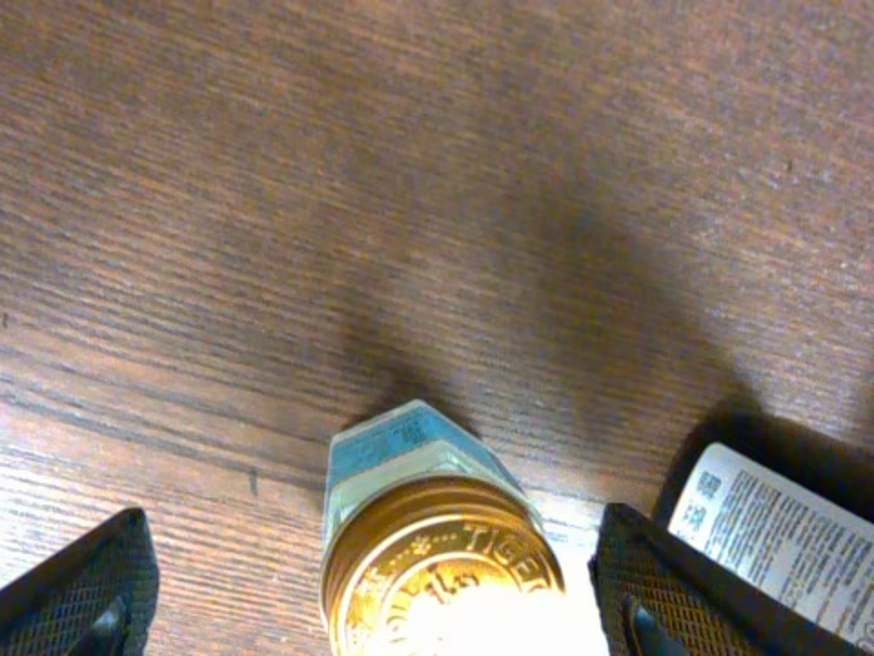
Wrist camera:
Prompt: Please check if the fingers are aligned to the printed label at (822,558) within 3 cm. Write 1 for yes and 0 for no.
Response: 0

